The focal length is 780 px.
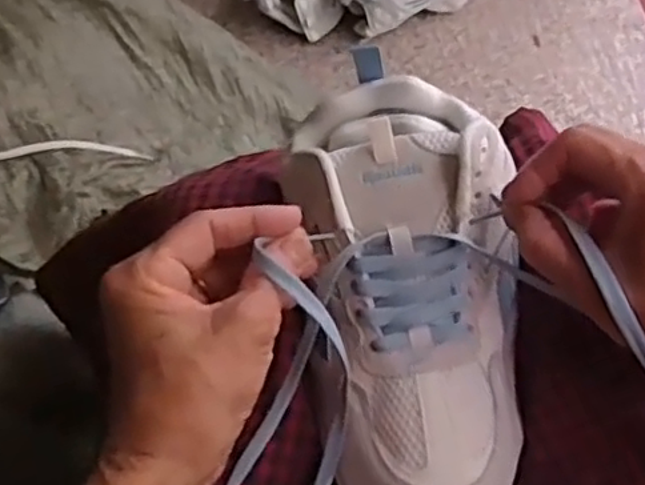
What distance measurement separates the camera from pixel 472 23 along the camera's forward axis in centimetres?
119.3

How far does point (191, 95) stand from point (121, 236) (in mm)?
397

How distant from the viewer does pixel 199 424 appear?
31.9 centimetres

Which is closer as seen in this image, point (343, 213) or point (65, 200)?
point (343, 213)

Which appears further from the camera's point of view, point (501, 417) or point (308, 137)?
point (308, 137)

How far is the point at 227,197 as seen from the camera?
448 millimetres

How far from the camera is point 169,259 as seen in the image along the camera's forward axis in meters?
0.349

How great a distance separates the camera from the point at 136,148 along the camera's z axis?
0.780 meters

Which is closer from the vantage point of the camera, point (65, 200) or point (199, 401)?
point (199, 401)

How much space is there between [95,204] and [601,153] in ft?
1.649

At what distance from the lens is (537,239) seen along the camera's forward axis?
0.353 meters

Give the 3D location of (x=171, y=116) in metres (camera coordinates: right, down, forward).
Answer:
(-0.161, -0.136, 0.844)

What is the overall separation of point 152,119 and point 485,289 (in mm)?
515

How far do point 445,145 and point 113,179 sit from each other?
0.446m

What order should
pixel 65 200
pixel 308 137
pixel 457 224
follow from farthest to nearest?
pixel 65 200 → pixel 308 137 → pixel 457 224

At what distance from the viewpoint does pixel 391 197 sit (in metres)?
0.397

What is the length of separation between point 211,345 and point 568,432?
7.18 inches

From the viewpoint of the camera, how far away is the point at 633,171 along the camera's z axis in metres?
0.321

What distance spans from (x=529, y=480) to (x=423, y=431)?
0.068 metres

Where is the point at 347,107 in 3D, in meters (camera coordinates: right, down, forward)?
(0.014, -0.077, 0.436)

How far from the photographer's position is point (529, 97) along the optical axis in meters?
1.089

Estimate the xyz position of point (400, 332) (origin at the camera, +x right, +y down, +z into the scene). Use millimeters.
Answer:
(38, 42, 385)

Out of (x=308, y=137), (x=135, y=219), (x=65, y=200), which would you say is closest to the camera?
(x=308, y=137)
